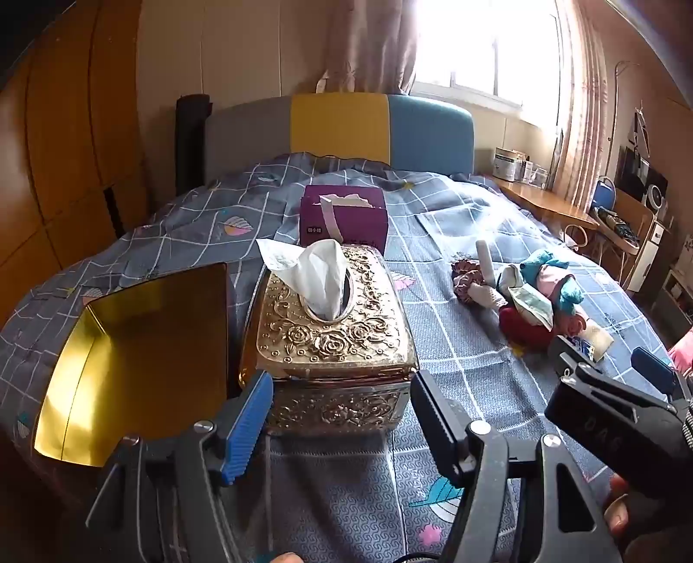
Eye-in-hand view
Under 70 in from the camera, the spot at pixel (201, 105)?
yes

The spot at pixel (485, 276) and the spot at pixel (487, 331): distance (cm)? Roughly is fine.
About 8 cm apart.

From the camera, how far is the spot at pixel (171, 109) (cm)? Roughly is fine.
It's about 89 cm away.

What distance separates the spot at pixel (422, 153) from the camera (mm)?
The spot at pixel (422, 153) sits about 895 mm away.

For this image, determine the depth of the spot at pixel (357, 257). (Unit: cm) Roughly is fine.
Looks like 25 cm.

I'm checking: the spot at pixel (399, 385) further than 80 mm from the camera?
yes

